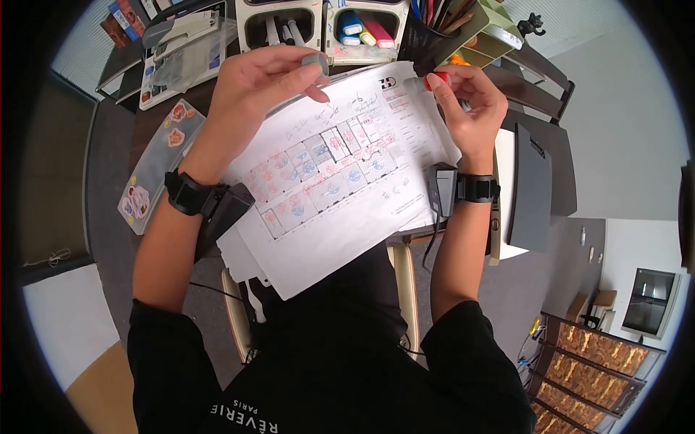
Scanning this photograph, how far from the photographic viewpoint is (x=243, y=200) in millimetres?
204

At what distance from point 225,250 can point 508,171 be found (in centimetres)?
58.0

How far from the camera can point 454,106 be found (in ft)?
0.656

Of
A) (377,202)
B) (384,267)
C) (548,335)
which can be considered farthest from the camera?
(548,335)

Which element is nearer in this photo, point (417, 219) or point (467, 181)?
point (467, 181)

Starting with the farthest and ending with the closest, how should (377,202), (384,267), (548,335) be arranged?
(548,335)
(384,267)
(377,202)

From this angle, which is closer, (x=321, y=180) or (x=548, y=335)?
(x=321, y=180)

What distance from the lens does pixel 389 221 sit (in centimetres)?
28.5

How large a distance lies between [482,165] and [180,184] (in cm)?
33.2

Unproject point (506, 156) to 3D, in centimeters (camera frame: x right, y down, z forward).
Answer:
(36.3, -14.8, 43.7)

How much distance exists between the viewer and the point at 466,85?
0.714 ft

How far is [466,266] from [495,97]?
0.233 m

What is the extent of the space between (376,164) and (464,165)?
11.6cm

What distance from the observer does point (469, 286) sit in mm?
306

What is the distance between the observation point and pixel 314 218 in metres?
0.261

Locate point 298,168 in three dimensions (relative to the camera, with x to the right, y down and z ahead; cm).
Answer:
(-6.8, -5.7, 25.2)

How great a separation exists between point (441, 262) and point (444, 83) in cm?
25.3

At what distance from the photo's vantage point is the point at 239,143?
0.178m

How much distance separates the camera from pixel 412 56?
0.913 ft

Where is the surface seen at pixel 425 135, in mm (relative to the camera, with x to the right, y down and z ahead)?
(97, -116, 292)

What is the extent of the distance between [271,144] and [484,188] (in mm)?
270

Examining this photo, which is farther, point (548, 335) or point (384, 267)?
point (548, 335)

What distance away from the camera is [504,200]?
1.435 ft
